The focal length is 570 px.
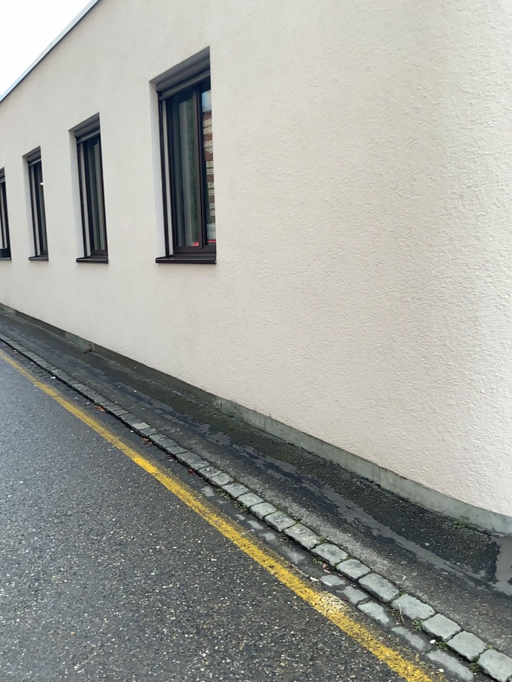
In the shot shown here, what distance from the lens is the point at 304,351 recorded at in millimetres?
3984

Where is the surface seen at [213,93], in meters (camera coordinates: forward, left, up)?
(4.62, 0.34, 1.96)

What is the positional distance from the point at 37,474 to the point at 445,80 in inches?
134

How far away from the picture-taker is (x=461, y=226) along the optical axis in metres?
2.93

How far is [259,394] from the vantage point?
4500 millimetres

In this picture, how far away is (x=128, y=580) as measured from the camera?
265cm

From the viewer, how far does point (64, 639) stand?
7.38 feet

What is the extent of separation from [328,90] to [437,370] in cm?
184

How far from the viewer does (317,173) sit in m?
3.69

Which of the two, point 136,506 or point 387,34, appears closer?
point 387,34

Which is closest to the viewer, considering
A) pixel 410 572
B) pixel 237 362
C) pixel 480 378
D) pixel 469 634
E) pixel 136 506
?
pixel 469 634

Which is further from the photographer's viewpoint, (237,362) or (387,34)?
(237,362)

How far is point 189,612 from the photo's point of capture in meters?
2.44

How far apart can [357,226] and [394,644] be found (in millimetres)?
2240

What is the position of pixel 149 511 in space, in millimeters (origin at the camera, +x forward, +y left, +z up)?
(3352, 624, -1053)

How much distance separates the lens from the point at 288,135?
12.8 feet

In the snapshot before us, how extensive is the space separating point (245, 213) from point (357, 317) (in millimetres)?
1418

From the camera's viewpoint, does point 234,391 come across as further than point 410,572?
Yes

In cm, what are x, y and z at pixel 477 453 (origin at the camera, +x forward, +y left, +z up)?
(303, -119, -64)

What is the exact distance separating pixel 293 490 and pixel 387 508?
23.4 inches

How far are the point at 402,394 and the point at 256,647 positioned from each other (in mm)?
1644

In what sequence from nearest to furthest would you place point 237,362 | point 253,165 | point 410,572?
1. point 410,572
2. point 253,165
3. point 237,362

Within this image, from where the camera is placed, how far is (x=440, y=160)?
2959mm
